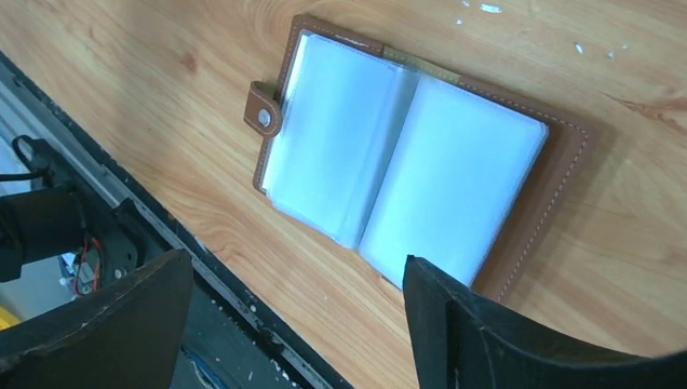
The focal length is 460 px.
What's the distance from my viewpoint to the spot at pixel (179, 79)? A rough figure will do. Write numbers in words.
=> Three hundred fifteen millimetres.
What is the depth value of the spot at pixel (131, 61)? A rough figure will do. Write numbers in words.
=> Three hundred forty-six millimetres.
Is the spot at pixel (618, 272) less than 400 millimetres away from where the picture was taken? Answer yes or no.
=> Yes.
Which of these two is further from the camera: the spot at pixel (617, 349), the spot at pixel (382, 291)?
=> The spot at pixel (382, 291).
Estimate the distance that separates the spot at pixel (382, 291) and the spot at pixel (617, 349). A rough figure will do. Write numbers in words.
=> One hundred seven millimetres.
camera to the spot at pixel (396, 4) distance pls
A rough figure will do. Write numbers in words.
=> Two hundred sixteen millimetres.
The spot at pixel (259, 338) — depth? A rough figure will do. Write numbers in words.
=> Three hundred twenty-five millimetres.
